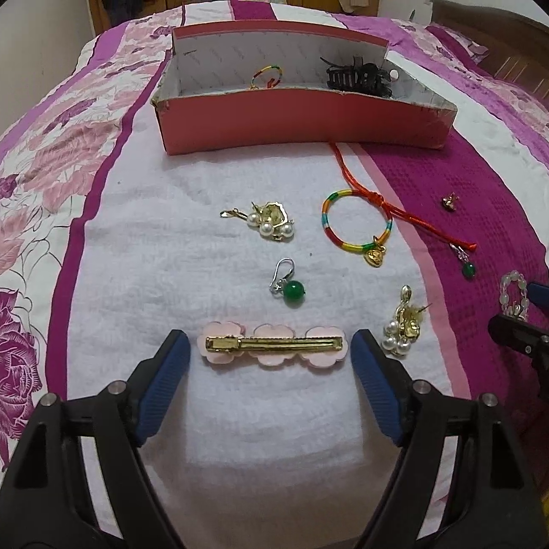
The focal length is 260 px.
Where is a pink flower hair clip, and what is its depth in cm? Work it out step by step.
Pixel: (221, 342)
Edge pixels: (271, 366), (273, 325)
Apparent size = sqrt((273 - 271)^2 + (366 - 325)^2) = 41 px
Physical size: about 1.8 cm
Distance = focal length * physical size / apparent size = 260 * 1.8 / 41 = 11.4 cm
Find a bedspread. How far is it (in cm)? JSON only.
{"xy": [82, 243], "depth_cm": 13.1}
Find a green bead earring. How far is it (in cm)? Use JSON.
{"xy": [291, 288], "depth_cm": 11.7}
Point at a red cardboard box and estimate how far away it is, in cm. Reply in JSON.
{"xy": [207, 105], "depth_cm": 14.2}
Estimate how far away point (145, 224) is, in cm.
13.9
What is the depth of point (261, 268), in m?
0.126
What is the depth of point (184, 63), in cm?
21.8
